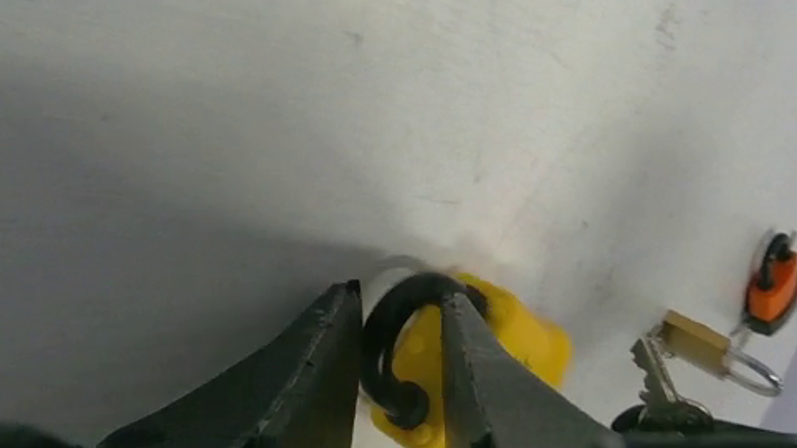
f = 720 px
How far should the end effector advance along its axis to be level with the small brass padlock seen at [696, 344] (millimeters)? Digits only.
88
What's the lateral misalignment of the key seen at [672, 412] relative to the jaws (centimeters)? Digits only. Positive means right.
+7.4
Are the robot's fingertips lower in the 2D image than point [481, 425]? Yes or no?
no
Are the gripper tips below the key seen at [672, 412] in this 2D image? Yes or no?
no
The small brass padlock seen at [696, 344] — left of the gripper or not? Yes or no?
no
